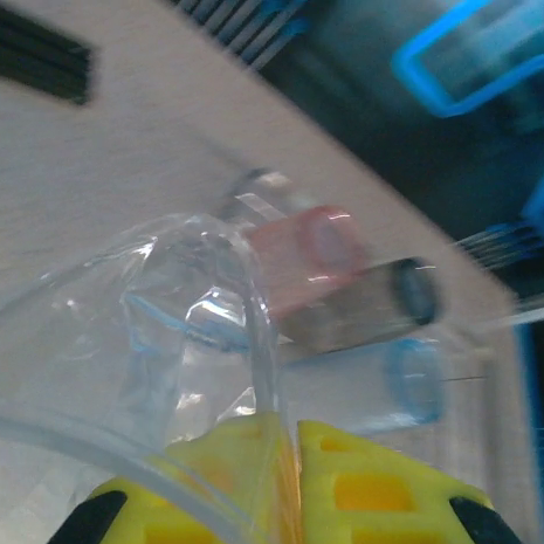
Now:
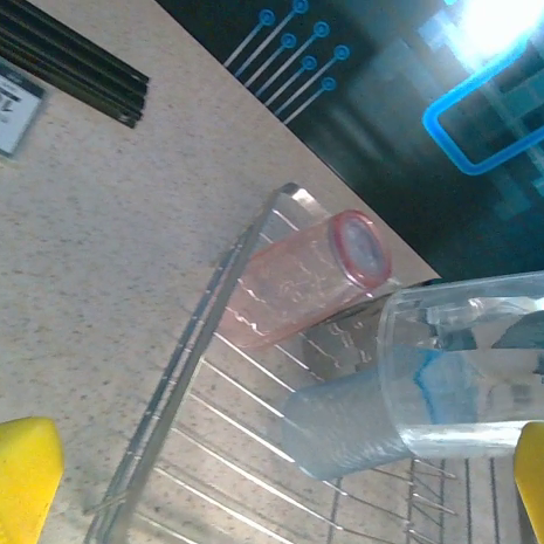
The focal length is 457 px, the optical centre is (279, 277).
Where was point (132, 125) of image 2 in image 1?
[86, 105]
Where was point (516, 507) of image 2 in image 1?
[491, 430]
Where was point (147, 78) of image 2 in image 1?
[94, 46]
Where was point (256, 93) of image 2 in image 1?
[218, 34]
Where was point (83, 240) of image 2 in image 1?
[49, 247]
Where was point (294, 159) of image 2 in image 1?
[264, 112]
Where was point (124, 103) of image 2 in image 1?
[73, 80]
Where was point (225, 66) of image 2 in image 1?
[179, 7]
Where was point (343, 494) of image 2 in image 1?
hidden
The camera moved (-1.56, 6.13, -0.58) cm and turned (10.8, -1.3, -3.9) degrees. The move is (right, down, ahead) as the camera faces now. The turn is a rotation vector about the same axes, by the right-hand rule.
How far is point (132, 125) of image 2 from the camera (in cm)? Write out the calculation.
In image 1: (86, 105)
Lens distortion: small
With the camera's turn undone = (86, 105) rotated by (-10.8, 1.3, 3.9) degrees = (116, 187)
Disparity in y = 187 - 125 = 62 px
Pixels from centre = 187 - 277 = -90 px
Depth = (focal length × move down - pixels from centre × move ahead) / disparity = (457 × 6.13 - (-90) × (-0.58)) / 62 = (2801.41 - 52.2) / 62 = 2749.21 / 62 = 44.3 cm
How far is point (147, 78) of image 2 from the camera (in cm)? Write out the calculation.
In image 1: (94, 46)
Lens distortion: small
With the camera's turn undone = (94, 46) rotated by (-10.8, 1.3, 3.9) degrees = (131, 137)
Disparity in y = 137 - 78 = 59 px
Pixels from centre = 137 - 277 = -140 px
Depth = (focal length × move down - pixels from centre × move ahead) / disparity = (457 × 6.13 - (-140) × (-0.58)) / 59 = (2801.41 - 81.2) / 59 = 2720.21 / 59 = 46.1 cm
